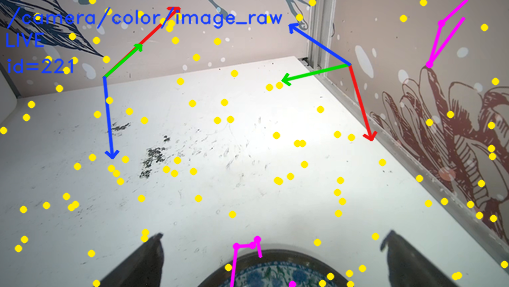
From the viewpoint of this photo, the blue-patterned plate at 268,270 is 177 millimeters away.
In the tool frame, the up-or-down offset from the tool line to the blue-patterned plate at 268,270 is 93 millimeters down.
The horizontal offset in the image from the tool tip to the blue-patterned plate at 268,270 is 4 millimeters left.
